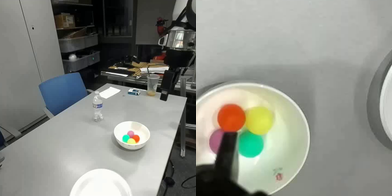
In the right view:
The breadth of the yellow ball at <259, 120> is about 4.0 cm.
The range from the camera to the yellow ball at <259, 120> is 46.3 cm.
